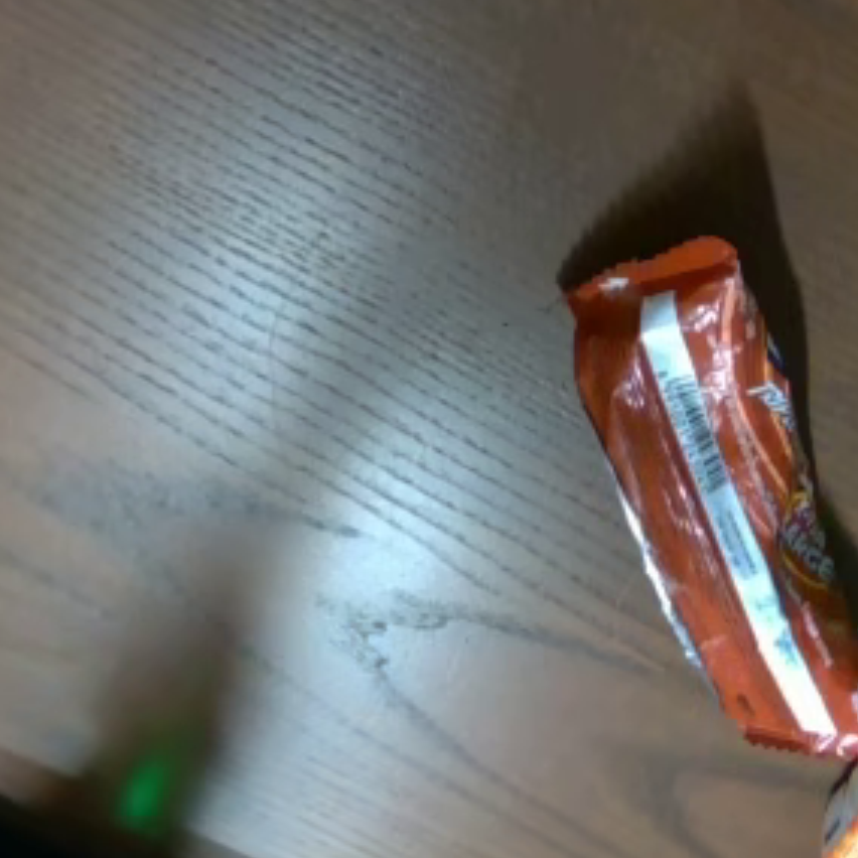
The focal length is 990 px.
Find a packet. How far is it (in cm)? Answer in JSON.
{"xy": [684, 388], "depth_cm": 23.7}
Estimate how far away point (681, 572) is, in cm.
25.3
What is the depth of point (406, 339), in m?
0.271
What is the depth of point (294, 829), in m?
0.372
